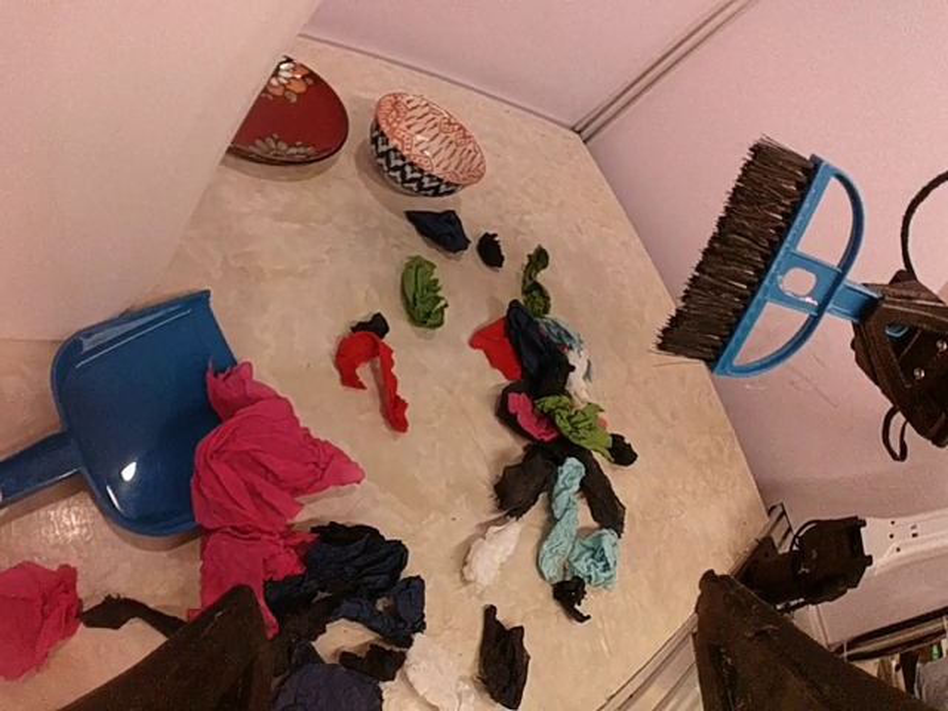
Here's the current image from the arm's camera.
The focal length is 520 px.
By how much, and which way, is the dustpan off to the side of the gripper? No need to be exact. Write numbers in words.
One hundred eighty-one millimetres to the left.
